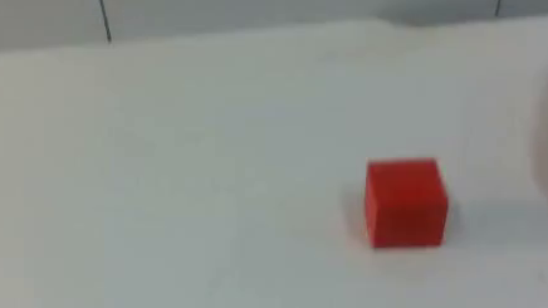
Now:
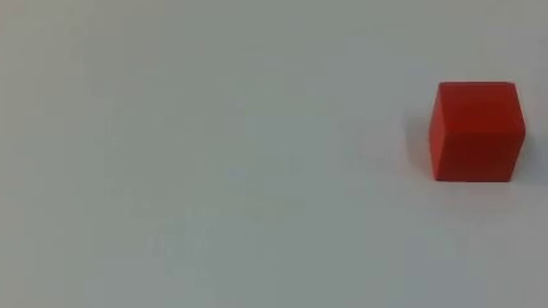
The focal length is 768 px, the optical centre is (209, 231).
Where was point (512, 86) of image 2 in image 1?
[434, 161]
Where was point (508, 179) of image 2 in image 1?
[438, 243]
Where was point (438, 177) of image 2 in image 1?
[374, 245]
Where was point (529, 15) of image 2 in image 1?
[448, 93]
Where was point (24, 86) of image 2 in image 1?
out of view
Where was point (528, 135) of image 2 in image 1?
[452, 204]
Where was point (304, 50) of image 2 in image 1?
[246, 136]
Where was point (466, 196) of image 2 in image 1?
[402, 263]
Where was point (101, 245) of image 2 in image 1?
out of view
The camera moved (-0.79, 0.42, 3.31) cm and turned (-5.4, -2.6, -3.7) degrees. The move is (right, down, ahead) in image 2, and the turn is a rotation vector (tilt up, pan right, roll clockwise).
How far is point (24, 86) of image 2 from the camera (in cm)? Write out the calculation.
Same point in image 1: out of view, so can't triangulate
Depth by eye: about 62.7 cm
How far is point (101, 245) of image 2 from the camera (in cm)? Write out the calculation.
Same point in image 1: out of view, so can't triangulate
Depth by eye: about 51.1 cm
